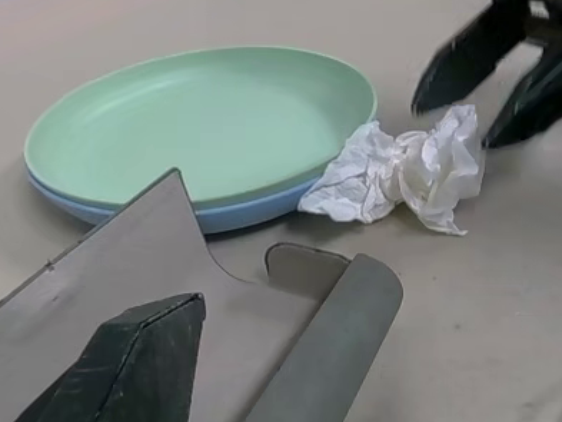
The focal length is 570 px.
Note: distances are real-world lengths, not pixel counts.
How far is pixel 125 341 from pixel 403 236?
0.194 metres

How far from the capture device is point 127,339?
0.077m

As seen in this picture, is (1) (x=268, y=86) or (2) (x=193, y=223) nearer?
(2) (x=193, y=223)

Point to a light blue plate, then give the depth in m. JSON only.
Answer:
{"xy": [238, 206], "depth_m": 0.251}

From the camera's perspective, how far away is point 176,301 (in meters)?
0.098

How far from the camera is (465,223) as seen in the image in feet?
0.850

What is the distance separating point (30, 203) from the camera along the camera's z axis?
319mm

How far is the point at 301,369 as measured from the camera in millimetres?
172

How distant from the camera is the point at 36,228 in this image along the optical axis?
0.979 ft

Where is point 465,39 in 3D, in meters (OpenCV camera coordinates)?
(0.085, -0.079, 0.257)

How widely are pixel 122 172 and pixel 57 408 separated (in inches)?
10.51

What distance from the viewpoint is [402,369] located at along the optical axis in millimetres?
195

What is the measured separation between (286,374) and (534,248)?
134mm

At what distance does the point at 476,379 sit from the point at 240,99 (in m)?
0.252

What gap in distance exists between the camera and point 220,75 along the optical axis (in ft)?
1.349

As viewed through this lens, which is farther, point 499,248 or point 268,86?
point 268,86

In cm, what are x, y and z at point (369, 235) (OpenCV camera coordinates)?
(4.1, 1.1, 25.7)

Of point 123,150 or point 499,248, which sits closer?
point 499,248
